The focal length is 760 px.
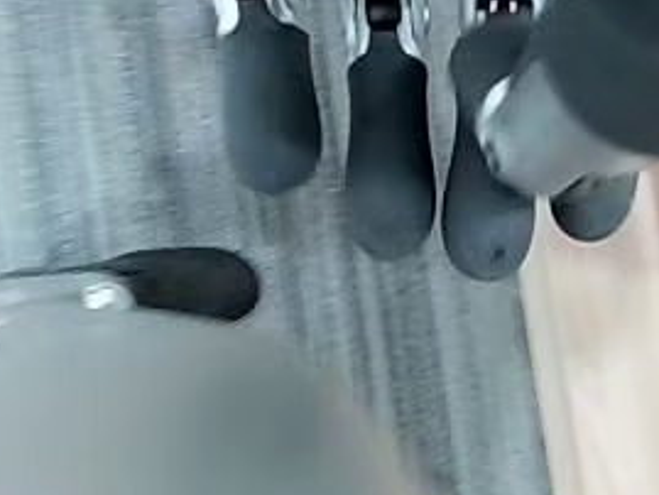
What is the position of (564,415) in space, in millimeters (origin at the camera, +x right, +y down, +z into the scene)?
(185, 131, 584)

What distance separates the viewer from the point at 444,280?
62.3cm

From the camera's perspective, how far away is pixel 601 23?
64mm

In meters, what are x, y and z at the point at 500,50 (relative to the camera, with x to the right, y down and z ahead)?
(0.028, -0.033, 0.122)

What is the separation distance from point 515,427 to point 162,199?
13.24 inches

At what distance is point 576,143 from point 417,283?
0.539 meters

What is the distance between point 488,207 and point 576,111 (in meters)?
0.035

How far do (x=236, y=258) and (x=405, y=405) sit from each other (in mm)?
177

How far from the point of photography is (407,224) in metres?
0.116

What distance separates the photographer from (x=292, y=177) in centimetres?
11.7

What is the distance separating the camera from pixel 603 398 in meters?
0.571

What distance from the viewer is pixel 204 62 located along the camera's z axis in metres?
0.597

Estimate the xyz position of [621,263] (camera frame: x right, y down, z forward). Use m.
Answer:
(0.230, 0.012, 0.576)

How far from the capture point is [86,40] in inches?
23.05

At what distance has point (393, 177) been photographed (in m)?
0.116

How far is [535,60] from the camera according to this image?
0.269ft

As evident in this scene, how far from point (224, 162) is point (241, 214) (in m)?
0.041
